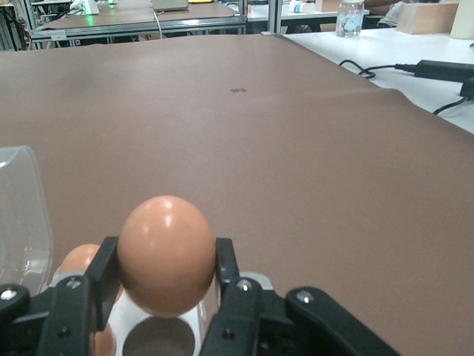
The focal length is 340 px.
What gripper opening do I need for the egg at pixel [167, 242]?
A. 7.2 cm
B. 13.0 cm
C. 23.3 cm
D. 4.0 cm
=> D.
